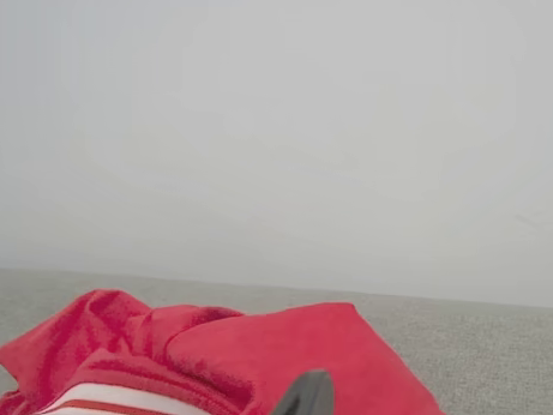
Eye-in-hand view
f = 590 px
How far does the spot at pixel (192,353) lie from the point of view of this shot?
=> 9.7 inches
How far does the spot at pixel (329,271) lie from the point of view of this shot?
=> 24.3 inches
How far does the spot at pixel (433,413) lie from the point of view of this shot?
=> 8.7 inches
